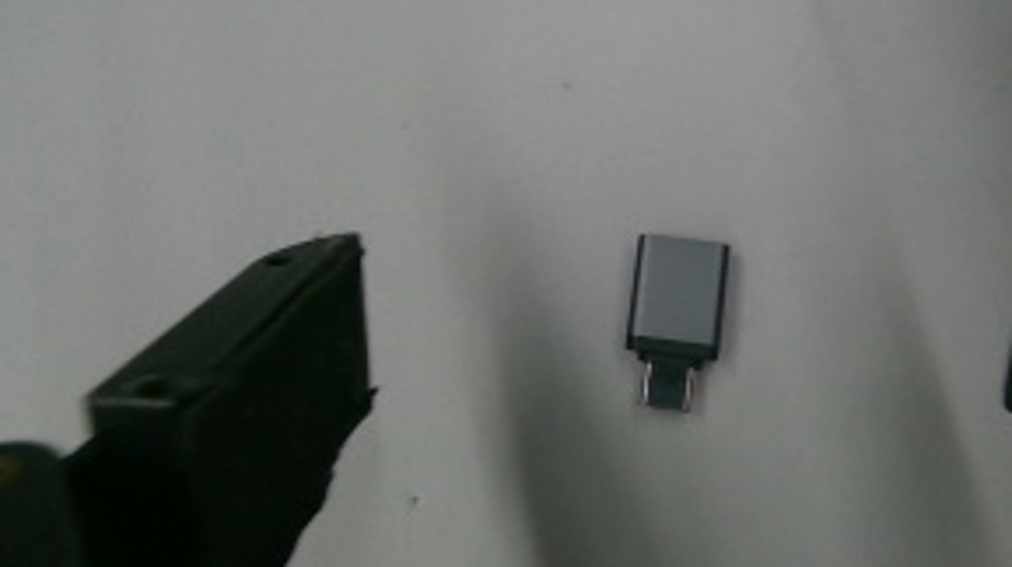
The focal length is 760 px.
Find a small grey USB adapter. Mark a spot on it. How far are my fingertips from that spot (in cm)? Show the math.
Where the fingertips would meet: pixel (671, 257), depth ≈ 11.2 cm
Small grey USB adapter: pixel (681, 264), depth ≈ 12.0 cm
Forward = object depth - fingertip depth = 12.0 - 11.2 = 0.8 cm
Right of the fingertips ≈ 0.2 cm
Down from the fingertips ≈ 0.2 cm
Distance = sqrt(forward^2 + right^2 + down^2) = sqrt(0.8^2 + 0.2^2 + 0.2^2) = 0.8 cm
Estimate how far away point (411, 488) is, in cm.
12.3
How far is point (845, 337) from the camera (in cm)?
12.1
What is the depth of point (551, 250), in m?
0.129
